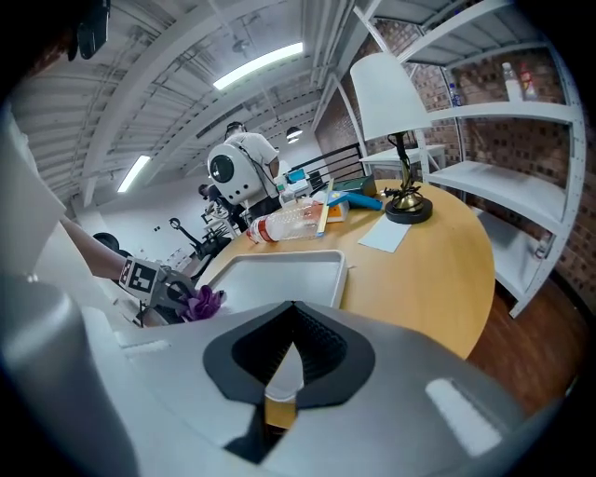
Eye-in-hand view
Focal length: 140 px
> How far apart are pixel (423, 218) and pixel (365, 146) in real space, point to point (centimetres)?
311.7
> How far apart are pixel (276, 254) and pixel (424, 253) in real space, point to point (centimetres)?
32.8
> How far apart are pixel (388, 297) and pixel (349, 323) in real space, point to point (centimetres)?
15.1
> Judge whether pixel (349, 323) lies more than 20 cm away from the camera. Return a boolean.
false
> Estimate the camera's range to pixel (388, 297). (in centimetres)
17.6
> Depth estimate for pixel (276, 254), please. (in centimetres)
36.4
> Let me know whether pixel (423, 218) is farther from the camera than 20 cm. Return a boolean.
true
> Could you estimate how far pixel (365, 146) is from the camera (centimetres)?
249.6
